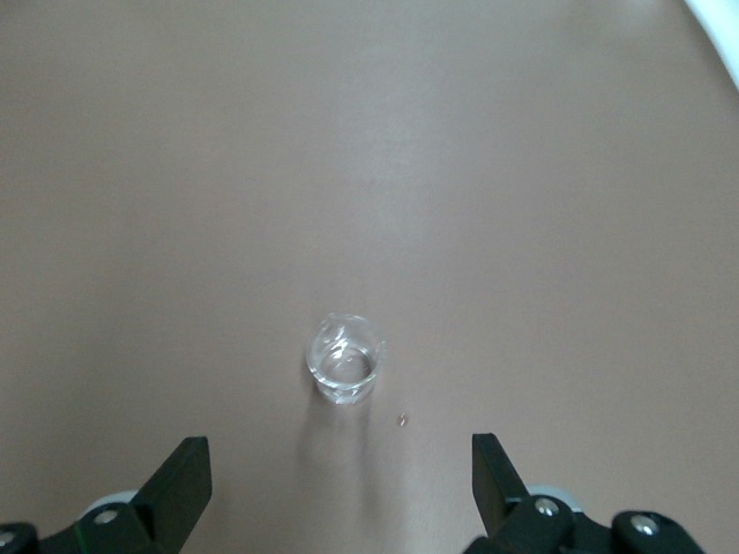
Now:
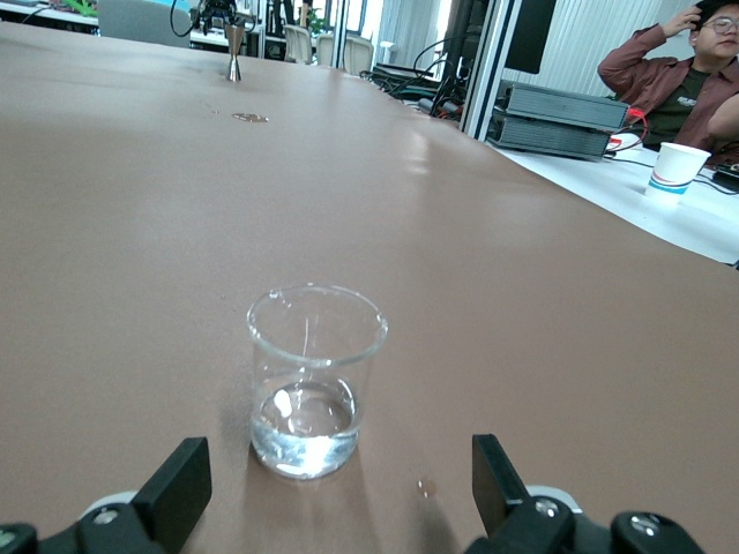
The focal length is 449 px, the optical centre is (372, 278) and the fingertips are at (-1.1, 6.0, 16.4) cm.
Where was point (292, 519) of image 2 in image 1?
[326, 425]
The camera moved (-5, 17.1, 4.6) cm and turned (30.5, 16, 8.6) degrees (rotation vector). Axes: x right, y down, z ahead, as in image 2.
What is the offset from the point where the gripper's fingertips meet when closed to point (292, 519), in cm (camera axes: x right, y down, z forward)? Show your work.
Same point in image 1: (326, 425)
Lens distortion: small
Corrected for the turn = (326, 425) rotated by (-30.5, -16, -8.6) degrees = (195, 845)
Parallax in y = 845 - 519 = 326 px
Pixels from centre = 845 - 278 = 567 px
Depth = (focal length × move down - pixels from centre × move ahead) / parallax = (449 × 17.1 - 567 × 4.6) / 326 = (7677.9 - 2608.2) / 326 = 5069.7 / 326 = 15.6 cm
Right of the camera = (x - centre x) × depth / focal length = (292 - 372) × 15.6 / 449 = -2.8 cm
Down from the camera = (y - centre y) × depth / focal length = (519 - 278) × 15.6 / 449 = 8.4 cm
From the fingertips = (right, down, depth) - fingertips = (-2.8, 8.4, 15.6) - (-1.1, 6.0, 16.4) = (-1.7, 2.4, -0.8) cm
Would closing now pinch that exact spot? no
